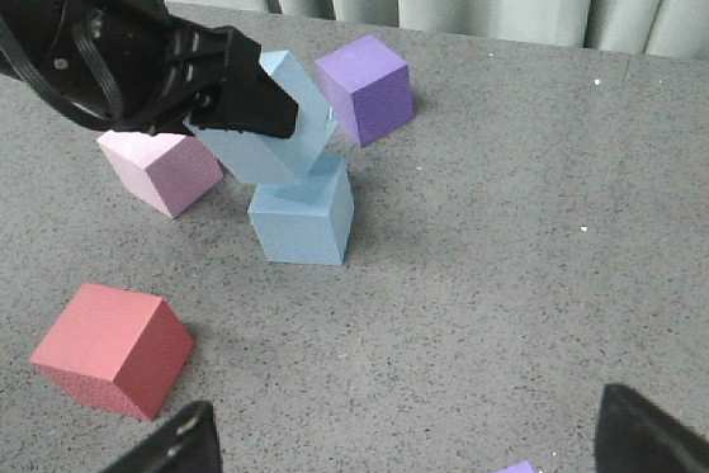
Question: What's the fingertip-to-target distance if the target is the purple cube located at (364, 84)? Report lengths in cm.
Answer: My estimate: 44.7 centimetres.

